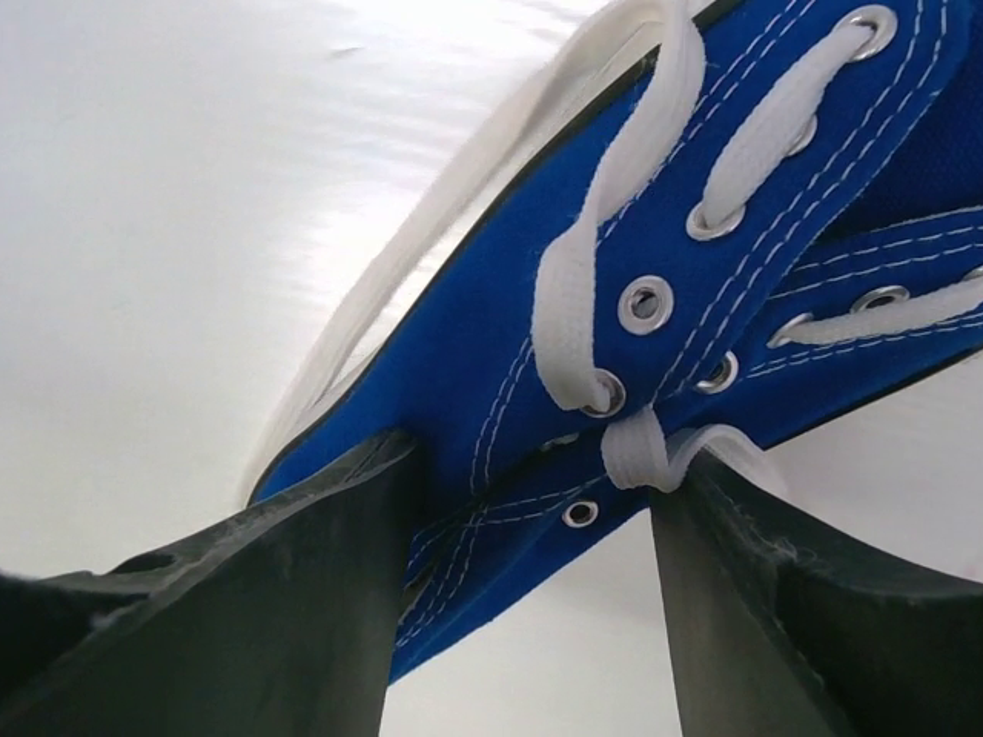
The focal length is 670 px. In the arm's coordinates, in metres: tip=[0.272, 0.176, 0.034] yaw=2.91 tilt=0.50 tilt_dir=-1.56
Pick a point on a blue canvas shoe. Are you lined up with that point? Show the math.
Blue canvas shoe: at (813, 198)
Where the gripper would land: (532, 447)
Offset right in the image ≈ 0.046 m
Offset up in the image ≈ 0.059 m
Image right, in the arm's axes = (cos(yaw), sin(yaw)) = (cos(2.91), sin(2.91)) = (-0.973, 0.230)
Image up, in the arm's axes = (-sin(yaw), cos(yaw)) = (-0.230, -0.973)
Move = offset right × image right + offset up × image up = 0.046 × (-0.973, 0.230) + 0.059 × (-0.230, -0.973) = (-0.058, -0.047) m
Goal = tip + move = (0.272, 0.176) + (-0.058, -0.047) = (0.214, 0.129) m
Length of the move = √((-0.058)² + (-0.047)²) = 0.075 m
Lined up (within 0.02 m)? 0.075 ≥ 0.02, so no
